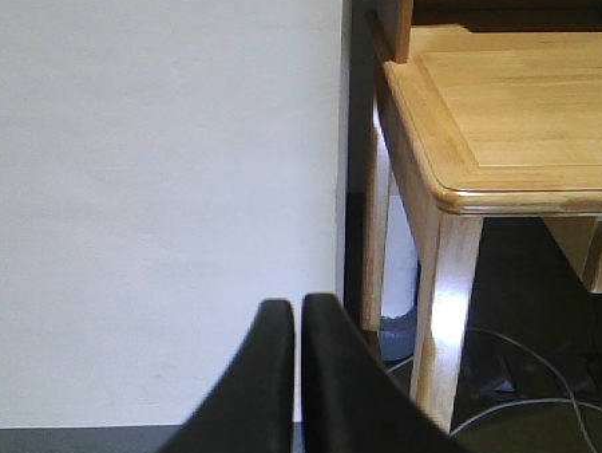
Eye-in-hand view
Query: How far does the spot at pixel <90, 46> lie from the point of view of this shot?
(A) 754 millimetres
(B) 405 millimetres
Result: A
Query: How far off is the spot at pixel <86, 343> from whoever took this picture?
(A) 999 millimetres
(B) 2129 millimetres
(C) 4537 millimetres
Result: A
Query: The spot at pixel <396, 51> and the spot at pixel <503, 23>: which of them is farther from the lens?
(A) the spot at pixel <503, 23>
(B) the spot at pixel <396, 51>
Result: A
Query: Hey, which is nearer the camera, the spot at pixel <416, 111> or the spot at pixel <468, 200>?
(A) the spot at pixel <416, 111>
(B) the spot at pixel <468, 200>
Result: B
